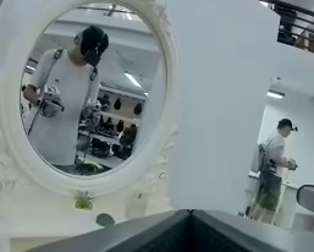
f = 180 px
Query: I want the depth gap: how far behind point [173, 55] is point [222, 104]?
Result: 25.8 centimeters
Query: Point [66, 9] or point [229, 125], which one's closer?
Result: point [66, 9]
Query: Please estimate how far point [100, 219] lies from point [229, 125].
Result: 72.2 centimeters
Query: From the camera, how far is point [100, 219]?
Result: 52.1 centimeters
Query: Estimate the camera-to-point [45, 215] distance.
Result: 46.2 centimeters
